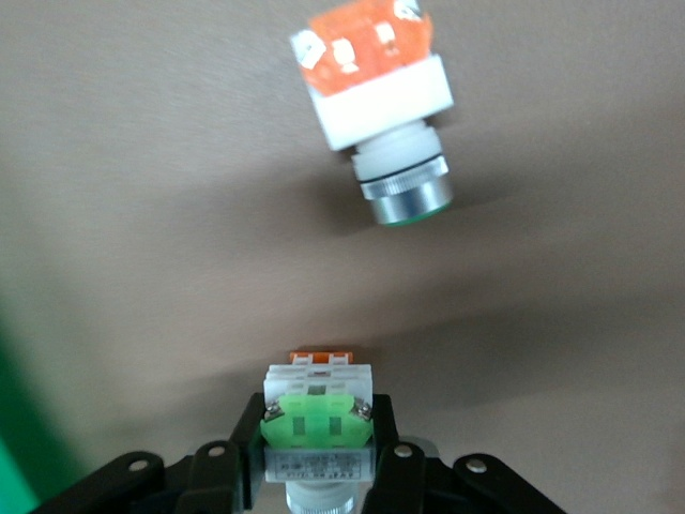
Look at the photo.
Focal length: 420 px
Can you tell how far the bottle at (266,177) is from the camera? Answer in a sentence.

This image doesn't seem to have a bottle in it.

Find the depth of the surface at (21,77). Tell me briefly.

Close to 136 mm.

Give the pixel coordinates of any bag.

I can't find the bag in this picture.

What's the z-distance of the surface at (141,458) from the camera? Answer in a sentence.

The camera is 110 mm from the surface at (141,458).

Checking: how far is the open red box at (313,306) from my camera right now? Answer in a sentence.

I can't spot any open red box.

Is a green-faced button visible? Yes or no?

Yes

